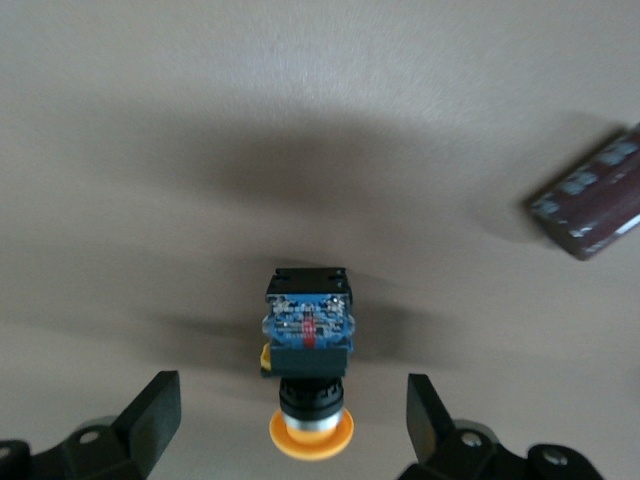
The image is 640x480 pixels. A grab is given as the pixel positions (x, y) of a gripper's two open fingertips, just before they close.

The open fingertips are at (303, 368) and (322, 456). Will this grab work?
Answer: No

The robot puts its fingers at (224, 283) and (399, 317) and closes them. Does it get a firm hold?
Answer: Yes

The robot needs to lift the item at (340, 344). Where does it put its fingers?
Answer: [[243, 348], [375, 348]]

